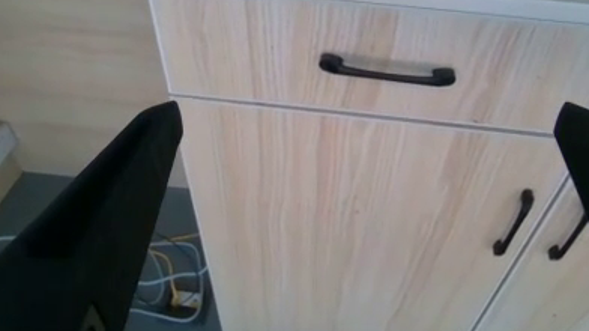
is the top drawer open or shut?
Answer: The top drawer is shut.
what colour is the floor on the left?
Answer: The floor is dark grey.
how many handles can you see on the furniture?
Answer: There are three handles in view.
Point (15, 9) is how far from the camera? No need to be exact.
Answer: 1053 mm from the camera.
